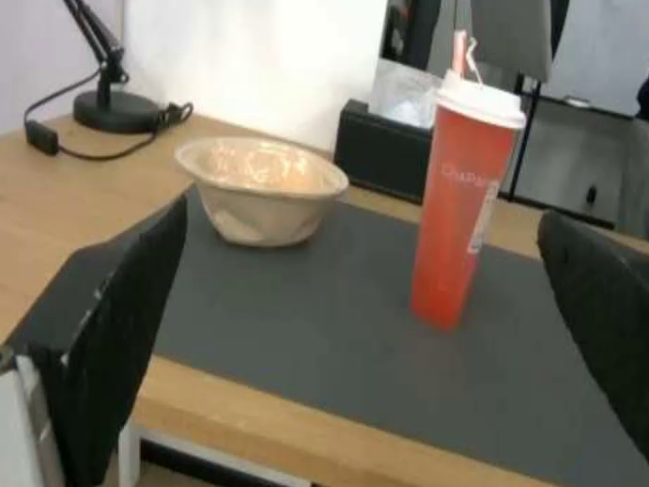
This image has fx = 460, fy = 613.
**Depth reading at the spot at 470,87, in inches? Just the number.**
16.3

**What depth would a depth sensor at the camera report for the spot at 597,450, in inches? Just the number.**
14.9

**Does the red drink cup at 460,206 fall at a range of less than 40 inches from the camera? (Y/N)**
Y

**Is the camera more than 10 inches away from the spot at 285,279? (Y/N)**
Y

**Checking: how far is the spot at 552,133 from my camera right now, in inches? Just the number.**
117.0

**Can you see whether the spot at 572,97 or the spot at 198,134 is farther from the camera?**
spot at 572,97

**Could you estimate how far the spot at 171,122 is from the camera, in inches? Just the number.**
33.9

